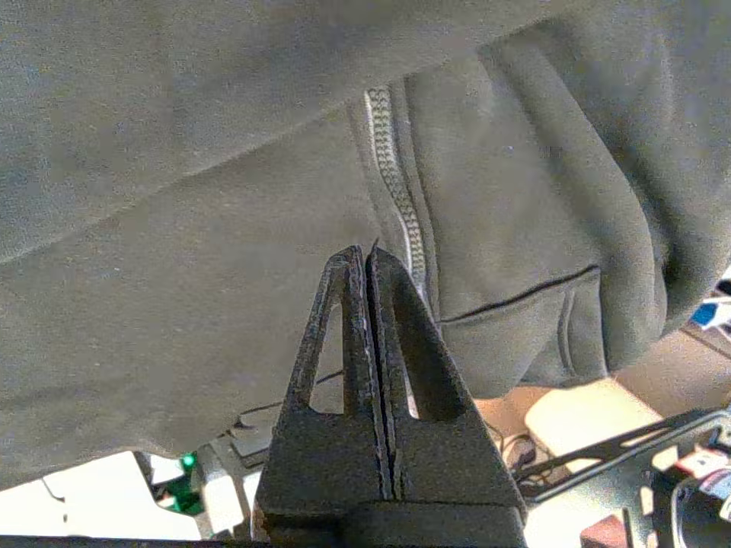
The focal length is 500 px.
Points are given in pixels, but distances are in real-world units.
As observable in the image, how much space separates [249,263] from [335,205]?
0.037 m

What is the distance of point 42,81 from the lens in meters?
0.117

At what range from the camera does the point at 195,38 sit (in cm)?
12.7

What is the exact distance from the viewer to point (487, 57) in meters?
0.174

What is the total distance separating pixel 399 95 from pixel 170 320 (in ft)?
0.365

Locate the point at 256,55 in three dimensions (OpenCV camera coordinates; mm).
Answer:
(-30, -59, 133)

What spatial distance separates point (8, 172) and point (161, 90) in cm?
4.6

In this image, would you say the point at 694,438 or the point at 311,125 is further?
the point at 694,438

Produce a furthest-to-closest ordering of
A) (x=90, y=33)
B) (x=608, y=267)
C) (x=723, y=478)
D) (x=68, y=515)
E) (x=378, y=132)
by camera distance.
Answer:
1. (x=68, y=515)
2. (x=723, y=478)
3. (x=608, y=267)
4. (x=378, y=132)
5. (x=90, y=33)

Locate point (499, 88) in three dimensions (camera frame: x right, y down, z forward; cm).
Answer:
(4.7, -6.6, 18.2)

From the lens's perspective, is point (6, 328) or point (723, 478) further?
point (723, 478)

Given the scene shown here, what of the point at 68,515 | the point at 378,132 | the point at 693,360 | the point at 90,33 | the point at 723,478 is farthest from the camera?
the point at 693,360

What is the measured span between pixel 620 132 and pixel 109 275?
7.98 inches

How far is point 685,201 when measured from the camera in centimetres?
24.3

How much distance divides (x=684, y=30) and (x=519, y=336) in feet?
0.501

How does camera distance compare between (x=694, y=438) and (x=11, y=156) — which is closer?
(x=11, y=156)

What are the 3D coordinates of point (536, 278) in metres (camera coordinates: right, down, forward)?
(0.082, 0.002, 0.249)

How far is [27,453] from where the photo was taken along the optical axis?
0.186 meters

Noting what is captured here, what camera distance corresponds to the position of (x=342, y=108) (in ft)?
0.515

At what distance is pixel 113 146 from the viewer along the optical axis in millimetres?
130

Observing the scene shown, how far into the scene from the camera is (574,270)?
256 millimetres

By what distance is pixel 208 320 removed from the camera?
0.183m

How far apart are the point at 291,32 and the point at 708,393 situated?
128.8 cm
